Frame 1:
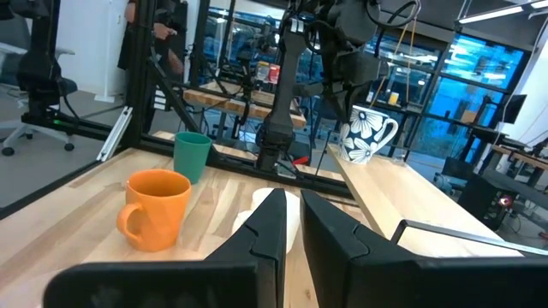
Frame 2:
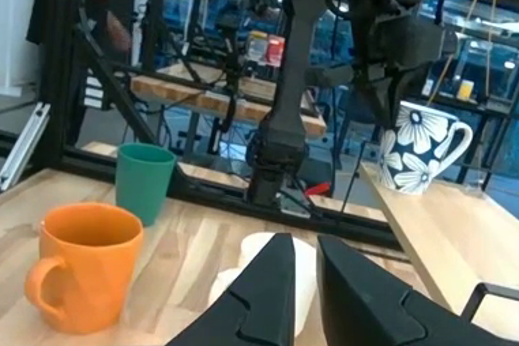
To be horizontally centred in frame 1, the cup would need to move right.
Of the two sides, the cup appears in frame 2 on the left.
